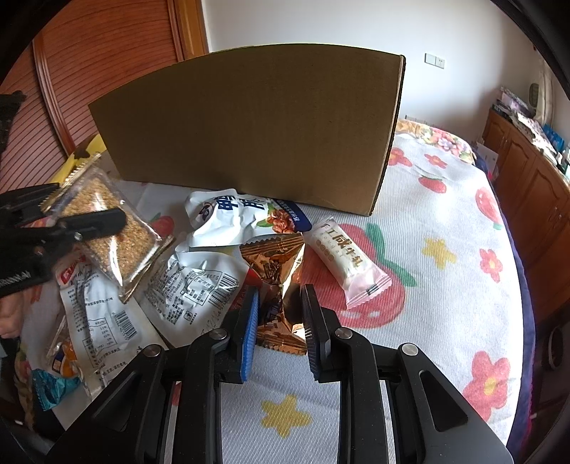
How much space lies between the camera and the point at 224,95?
0.384 feet

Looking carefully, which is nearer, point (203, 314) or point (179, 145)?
point (203, 314)

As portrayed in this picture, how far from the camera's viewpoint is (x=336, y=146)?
0.13 m

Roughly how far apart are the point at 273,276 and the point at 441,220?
159 millimetres

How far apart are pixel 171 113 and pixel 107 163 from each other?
0.28 meters

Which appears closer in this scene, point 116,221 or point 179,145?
point 116,221

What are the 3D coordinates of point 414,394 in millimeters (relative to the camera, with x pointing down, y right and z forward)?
(47, 40, 43)

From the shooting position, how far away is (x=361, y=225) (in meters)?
0.16

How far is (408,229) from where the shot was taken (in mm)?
154

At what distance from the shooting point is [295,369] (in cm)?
9.9

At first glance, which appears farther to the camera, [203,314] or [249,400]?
[203,314]

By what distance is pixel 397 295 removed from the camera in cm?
12.1

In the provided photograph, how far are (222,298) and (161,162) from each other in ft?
0.50

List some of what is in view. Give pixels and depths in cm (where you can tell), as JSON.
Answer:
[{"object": "fruit-print bedspread", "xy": [446, 285], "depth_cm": 12.0}, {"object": "bronze foil snack", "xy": [274, 264], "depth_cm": 11.5}, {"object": "red-labelled pouch", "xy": [96, 314]}, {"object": "barcode", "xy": [223, 290], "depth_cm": 12.0}]

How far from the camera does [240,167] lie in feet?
0.54

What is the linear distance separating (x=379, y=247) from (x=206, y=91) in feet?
0.53

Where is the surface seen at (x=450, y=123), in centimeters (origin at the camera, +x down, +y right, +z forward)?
(-93.9, 142.5, 123.0)

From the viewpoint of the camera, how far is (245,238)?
14.4 cm
